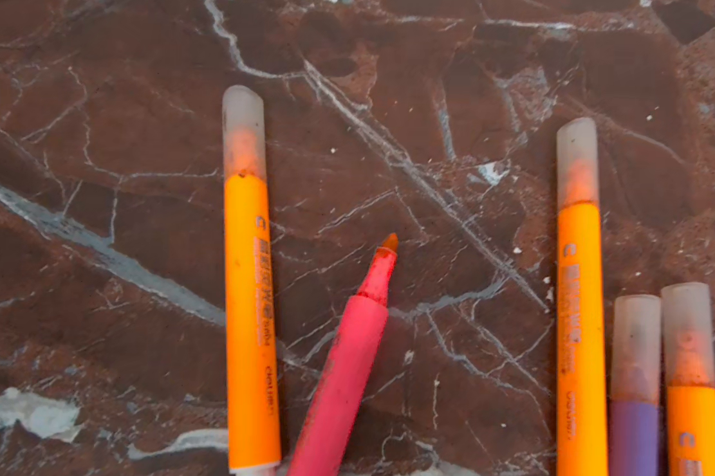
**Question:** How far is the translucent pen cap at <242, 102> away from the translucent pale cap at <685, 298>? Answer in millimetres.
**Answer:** About 179 mm

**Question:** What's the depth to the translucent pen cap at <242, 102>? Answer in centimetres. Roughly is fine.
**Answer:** About 17 cm

